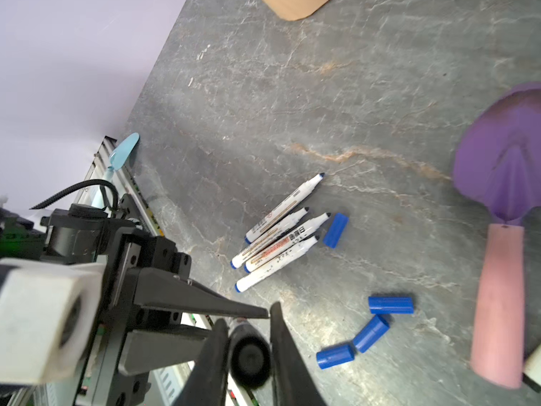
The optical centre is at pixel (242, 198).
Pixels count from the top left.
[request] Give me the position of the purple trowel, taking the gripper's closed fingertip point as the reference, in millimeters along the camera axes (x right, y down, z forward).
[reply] (193, -78, 75)
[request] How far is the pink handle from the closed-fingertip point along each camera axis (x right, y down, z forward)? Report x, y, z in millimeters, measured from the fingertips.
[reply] (169, 31, 68)
